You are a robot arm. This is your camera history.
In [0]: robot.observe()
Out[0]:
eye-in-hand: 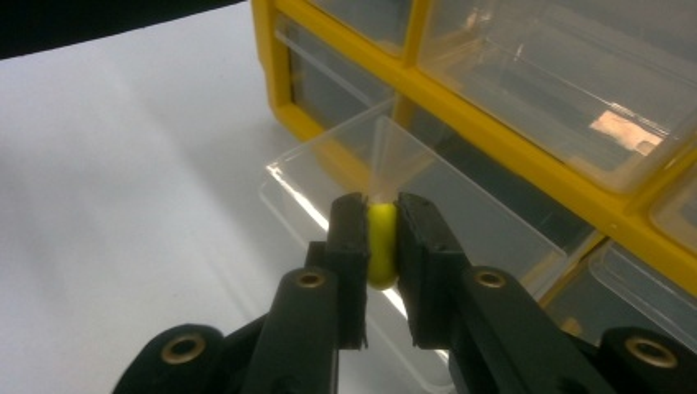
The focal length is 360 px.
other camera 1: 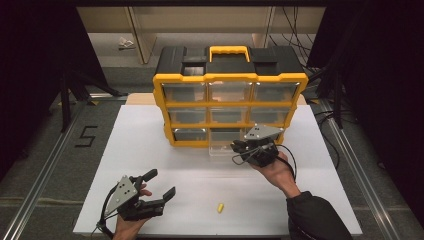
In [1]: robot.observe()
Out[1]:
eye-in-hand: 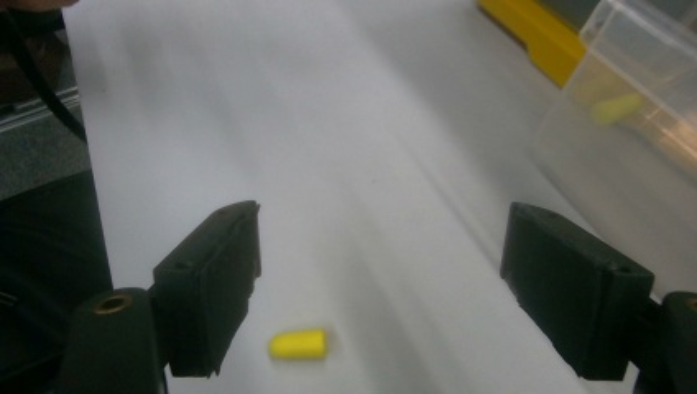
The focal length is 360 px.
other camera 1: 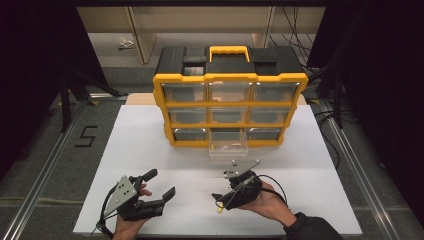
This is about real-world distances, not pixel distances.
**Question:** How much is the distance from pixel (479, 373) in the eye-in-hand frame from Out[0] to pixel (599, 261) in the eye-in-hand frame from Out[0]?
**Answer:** In the real scene, pixel (479, 373) in the eye-in-hand frame from Out[0] and pixel (599, 261) in the eye-in-hand frame from Out[0] are separated by 12.2 cm, point to point.

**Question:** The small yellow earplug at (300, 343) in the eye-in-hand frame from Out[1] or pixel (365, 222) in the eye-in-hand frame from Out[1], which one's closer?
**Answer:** Of pixel (365, 222) in the eye-in-hand frame from Out[1] and the small yellow earplug at (300, 343) in the eye-in-hand frame from Out[1], the camera is closer to the small yellow earplug at (300, 343) in the eye-in-hand frame from Out[1].

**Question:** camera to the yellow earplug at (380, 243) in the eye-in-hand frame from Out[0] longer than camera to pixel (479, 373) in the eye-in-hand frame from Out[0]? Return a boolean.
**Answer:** True

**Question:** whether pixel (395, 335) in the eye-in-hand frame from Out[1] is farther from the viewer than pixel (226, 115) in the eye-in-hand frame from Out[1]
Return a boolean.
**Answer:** False

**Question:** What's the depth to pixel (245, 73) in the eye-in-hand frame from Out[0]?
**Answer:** The range from the camera to pixel (245, 73) in the eye-in-hand frame from Out[0] is 38.1 cm.

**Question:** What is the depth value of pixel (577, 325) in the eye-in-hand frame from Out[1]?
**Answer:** Pixel (577, 325) in the eye-in-hand frame from Out[1] has a depth from the camera of 7.1 cm.

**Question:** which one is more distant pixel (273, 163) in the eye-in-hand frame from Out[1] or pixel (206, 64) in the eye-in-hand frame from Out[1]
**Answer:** Looking at pixel (273, 163) in the eye-in-hand frame from Out[1] and pixel (206, 64) in the eye-in-hand frame from Out[1], the one further back is pixel (206, 64) in the eye-in-hand frame from Out[1].

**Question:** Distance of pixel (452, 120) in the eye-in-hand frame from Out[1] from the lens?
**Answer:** The distance between the lens and pixel (452, 120) in the eye-in-hand frame from Out[1] is 22.2 cm.

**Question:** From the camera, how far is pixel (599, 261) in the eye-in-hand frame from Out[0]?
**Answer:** The distance between the camera and pixel (599, 261) in the eye-in-hand frame from Out[0] comes out to 14.9 cm.

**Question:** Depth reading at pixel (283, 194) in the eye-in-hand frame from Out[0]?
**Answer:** The distance from the camera to pixel (283, 194) in the eye-in-hand frame from Out[0] is 15.5 cm.

